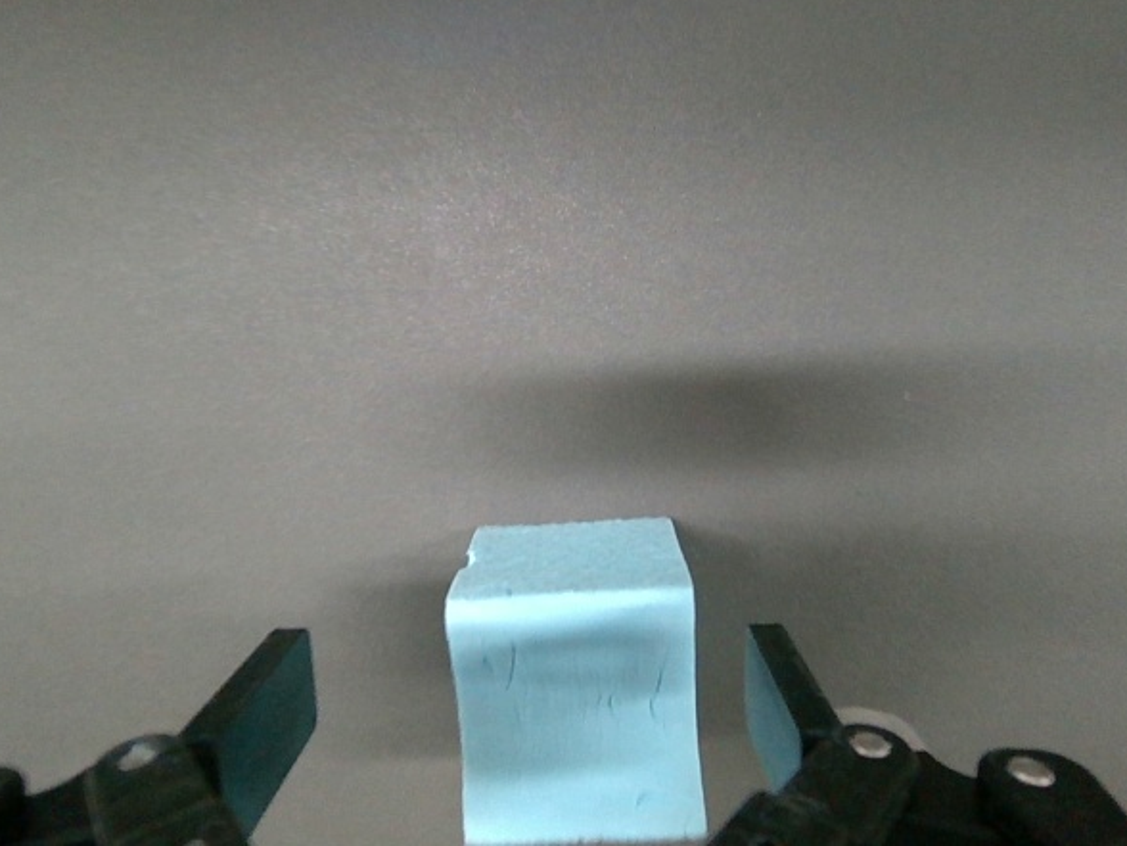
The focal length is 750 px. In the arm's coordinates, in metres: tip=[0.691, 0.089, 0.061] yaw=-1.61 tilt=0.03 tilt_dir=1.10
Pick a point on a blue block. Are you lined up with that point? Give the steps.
Blue block: at (574, 695)
Where the gripper would land: (532, 674)
Error right in the picture ≈ 0.009 m
Error up in the picture ≈ -0.004 m
Picture right, in the arm's axes = (cos(yaw), sin(yaw)) = (cos(-1.61), sin(-1.61)) = (-0.039, -0.999)
Picture up, in the arm's axes = (-sin(yaw), cos(yaw)) = (0.999, -0.039)
Move = error right × picture right + error up × picture up = 0.009 × (-0.039, -0.999) + (-0.004) × (0.999, -0.039) = (-0.004, -0.009) m
Goal = tip + move = (0.691, 0.089) + (-0.004, -0.009) = (0.687, 0.080) m
Length of the move = √((-0.004)² + (-0.009)²) = 0.010 m
Lined up (within 0.02 m)? 0.010 < 0.02, so yes
